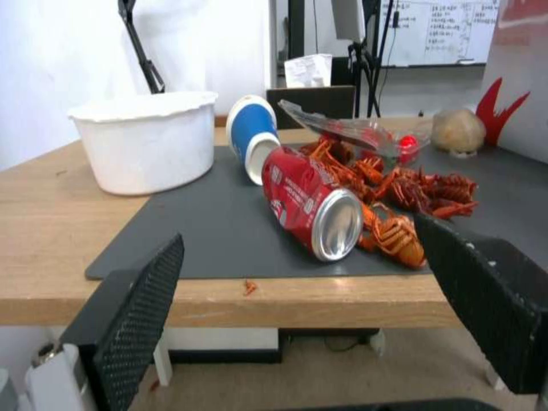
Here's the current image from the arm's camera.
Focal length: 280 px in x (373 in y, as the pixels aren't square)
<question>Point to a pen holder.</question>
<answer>Pen holder not visible.</answer>
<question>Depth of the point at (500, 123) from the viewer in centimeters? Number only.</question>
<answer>52.2</answer>
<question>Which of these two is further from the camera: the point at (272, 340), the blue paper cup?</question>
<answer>point at (272, 340)</answer>
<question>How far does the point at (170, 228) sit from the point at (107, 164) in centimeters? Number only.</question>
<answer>14.8</answer>
